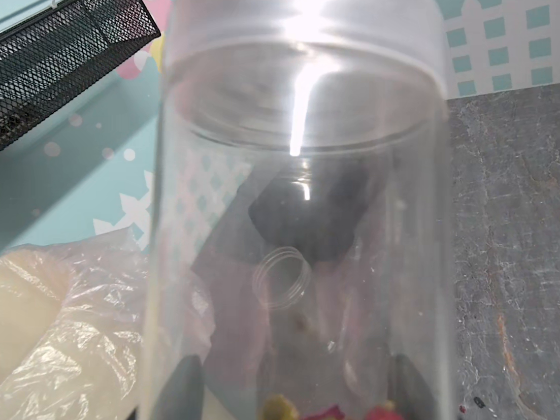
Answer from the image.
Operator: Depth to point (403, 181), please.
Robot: 7.8 centimeters
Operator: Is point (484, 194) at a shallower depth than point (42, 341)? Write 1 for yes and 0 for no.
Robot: 0
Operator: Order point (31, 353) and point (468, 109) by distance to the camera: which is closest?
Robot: point (31, 353)
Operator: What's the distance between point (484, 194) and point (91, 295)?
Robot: 45.3 centimeters
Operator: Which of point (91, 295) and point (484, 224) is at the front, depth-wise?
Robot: point (91, 295)
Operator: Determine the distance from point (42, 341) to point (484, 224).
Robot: 43.9 centimeters
